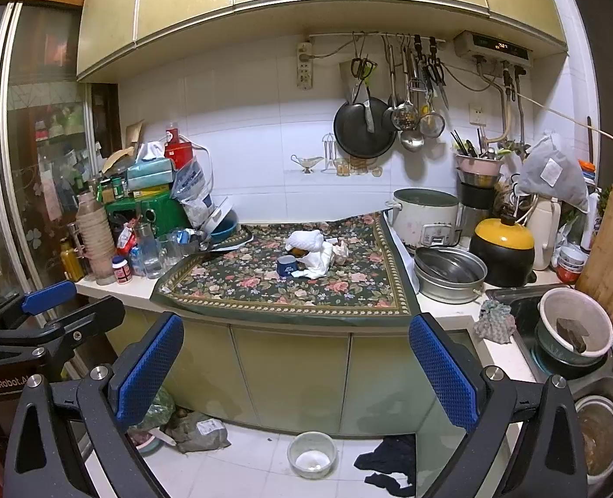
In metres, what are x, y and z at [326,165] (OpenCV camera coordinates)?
(0.082, -0.329, 1.027)

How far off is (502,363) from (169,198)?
1.129 meters

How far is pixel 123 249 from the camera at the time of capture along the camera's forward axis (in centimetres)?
76.3

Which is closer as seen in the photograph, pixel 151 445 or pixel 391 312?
pixel 391 312

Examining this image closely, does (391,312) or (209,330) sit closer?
(391,312)

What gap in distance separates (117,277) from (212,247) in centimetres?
38.0

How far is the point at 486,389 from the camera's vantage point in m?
0.066

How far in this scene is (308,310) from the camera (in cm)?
65.2

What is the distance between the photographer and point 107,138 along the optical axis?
1.012 meters

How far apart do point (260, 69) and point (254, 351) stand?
1.029 metres

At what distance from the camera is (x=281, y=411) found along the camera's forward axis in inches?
34.80

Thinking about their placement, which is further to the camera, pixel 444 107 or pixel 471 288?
pixel 444 107

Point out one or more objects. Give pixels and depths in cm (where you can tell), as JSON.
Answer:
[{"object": "crumpled bag", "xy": [198, 432], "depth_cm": 90.3}, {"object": "floor", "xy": [259, 475]}]

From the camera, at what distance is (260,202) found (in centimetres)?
112.5

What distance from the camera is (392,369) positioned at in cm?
69.7

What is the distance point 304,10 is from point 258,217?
855mm

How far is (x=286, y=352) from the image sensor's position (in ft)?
2.349

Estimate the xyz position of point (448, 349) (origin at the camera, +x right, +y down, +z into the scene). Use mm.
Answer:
(55, 39, 88)
